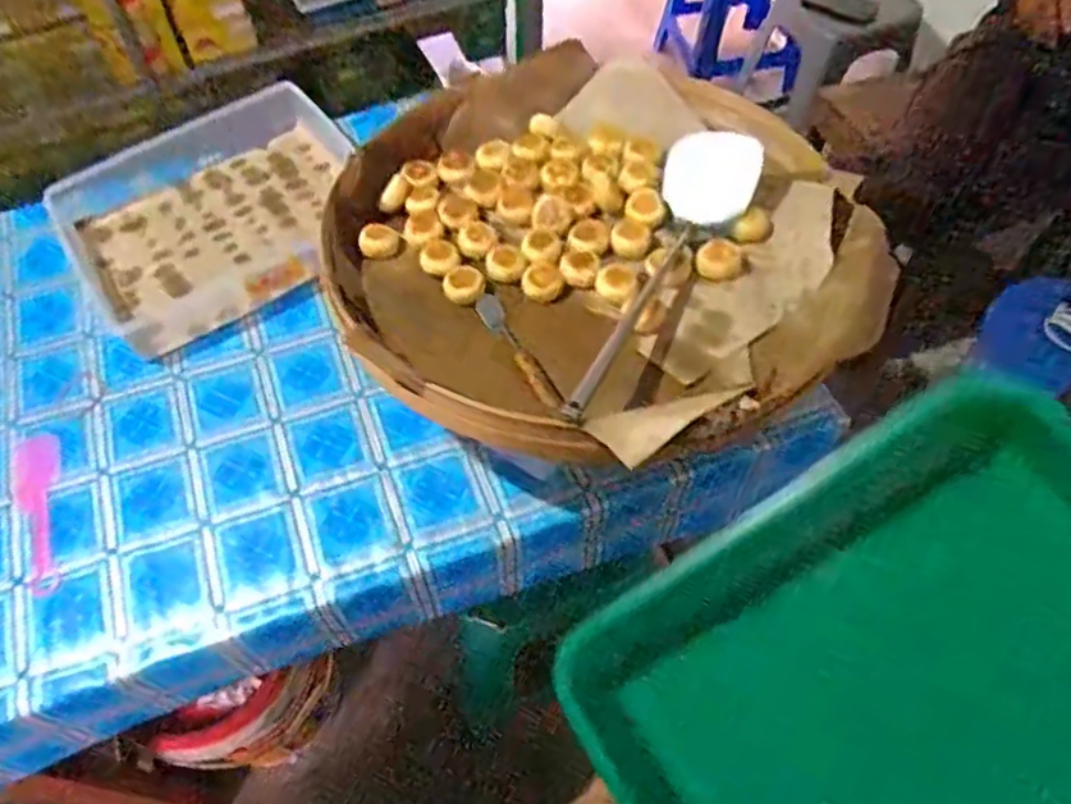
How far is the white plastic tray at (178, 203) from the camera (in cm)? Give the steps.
Edges: (82, 279), (352, 148)
Actual span ≈ 38.8 cm
Span in pixels = √((352 - 82)² + (279 - 148)²) = 300 px
Focal length ≈ 730 px
Distance = focal length · actual span / span in pixels = 730 · 38.8 / 300 = 94.4 cm
